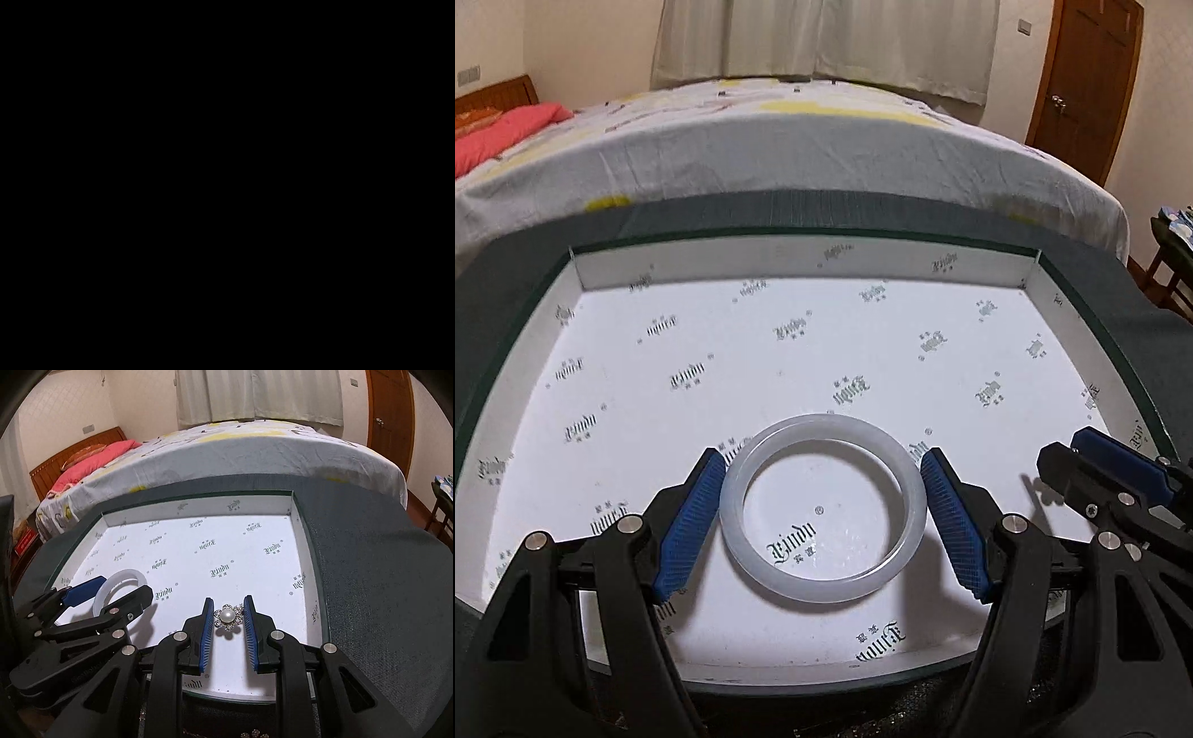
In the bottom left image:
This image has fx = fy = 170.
1. What's farther from the viewpoint: the spot at column 335, row 507 or the bed @ column 254, row 449?
the bed @ column 254, row 449
2. What's farther from the viewpoint: the dark grey felt tabletop @ column 368, row 568 or the spot at column 246, row 647?
the dark grey felt tabletop @ column 368, row 568
3. What's farther from the viewpoint: the spot at column 275, row 529 or the spot at column 251, row 593?
the spot at column 275, row 529
4. What's farther from the viewpoint: the spot at column 141, row 504 or the spot at column 182, row 423?
the spot at column 182, row 423
5. camera to the spot at column 293, row 677 distance pls
5.0cm
6. How far from the spot at column 182, row 423 is the bed @ column 254, row 449?
162.7cm
7. Length of the straight line joining the dark grey felt tabletop @ column 368, row 568 and the spot at column 293, row 677?
16.0cm
